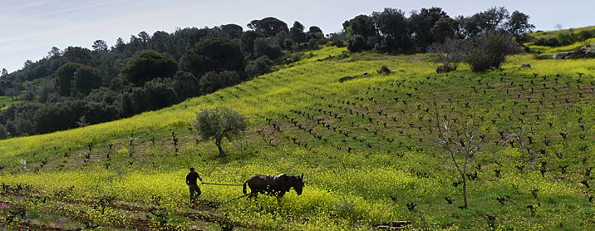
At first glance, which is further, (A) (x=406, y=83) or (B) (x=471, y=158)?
(A) (x=406, y=83)

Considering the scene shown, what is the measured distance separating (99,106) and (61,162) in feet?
99.8

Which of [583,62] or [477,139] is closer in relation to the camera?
[477,139]

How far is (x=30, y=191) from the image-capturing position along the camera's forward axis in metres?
22.1

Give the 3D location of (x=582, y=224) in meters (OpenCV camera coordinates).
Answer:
(12.16, 4.66, 13.90)

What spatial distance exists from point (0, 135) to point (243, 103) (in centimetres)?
5915

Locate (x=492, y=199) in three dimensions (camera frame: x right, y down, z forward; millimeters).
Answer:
(10527, 4512, 17625)

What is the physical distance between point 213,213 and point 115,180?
1254cm

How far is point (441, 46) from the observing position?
215ft

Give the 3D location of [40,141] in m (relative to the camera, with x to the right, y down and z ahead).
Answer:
(-33.13, 3.37, 42.03)

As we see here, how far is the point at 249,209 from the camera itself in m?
16.9

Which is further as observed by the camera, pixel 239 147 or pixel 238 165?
pixel 239 147

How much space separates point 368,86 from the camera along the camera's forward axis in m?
55.3

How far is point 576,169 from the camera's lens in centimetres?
2080

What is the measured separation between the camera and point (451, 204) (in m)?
17.1

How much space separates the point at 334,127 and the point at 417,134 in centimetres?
938

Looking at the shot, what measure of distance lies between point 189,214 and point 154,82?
2601 inches

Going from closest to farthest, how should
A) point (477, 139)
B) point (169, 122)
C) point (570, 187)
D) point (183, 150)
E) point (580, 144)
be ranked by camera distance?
1. point (570, 187)
2. point (580, 144)
3. point (477, 139)
4. point (183, 150)
5. point (169, 122)

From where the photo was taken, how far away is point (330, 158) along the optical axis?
2850 cm

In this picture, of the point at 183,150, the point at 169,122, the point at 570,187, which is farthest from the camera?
the point at 169,122

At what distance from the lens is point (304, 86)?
6350 cm

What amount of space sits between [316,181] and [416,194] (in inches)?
256

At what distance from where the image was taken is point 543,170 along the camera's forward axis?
67.9 feet
